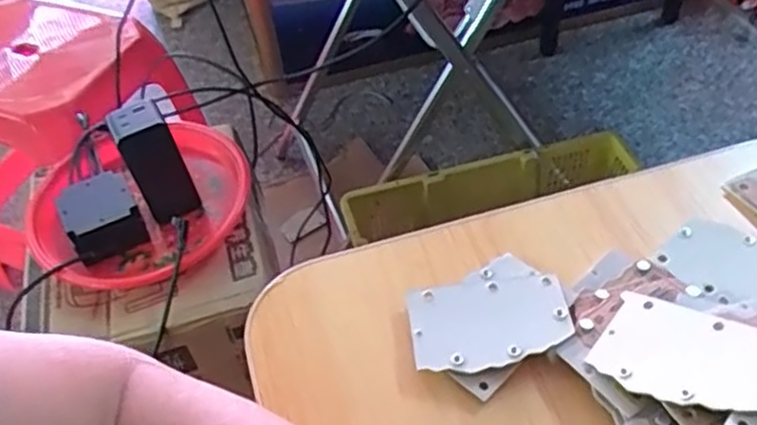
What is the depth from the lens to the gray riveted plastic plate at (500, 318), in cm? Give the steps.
Edge pixels: (410, 336), (570, 313)
Actual span across the view: about 8.8 cm
Span in pixels = sqrt((570 - 410)^2 + (336 - 313)^2) = 162 px
Focal length: about 700 px
Distance = focal length * actual span / span in pixels = 700 * 8.8 / 162 = 38.0 cm
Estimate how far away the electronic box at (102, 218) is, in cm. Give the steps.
Edge pixels: (85, 179), (116, 255)
Actual span across the view: about 8.6 cm
Span in pixels = sqrt((116 - 85)^2 + (255 - 179)^2) = 82 px
Distance = focal length * actual span / span in pixels = 700 * 8.6 / 82 = 73.4 cm
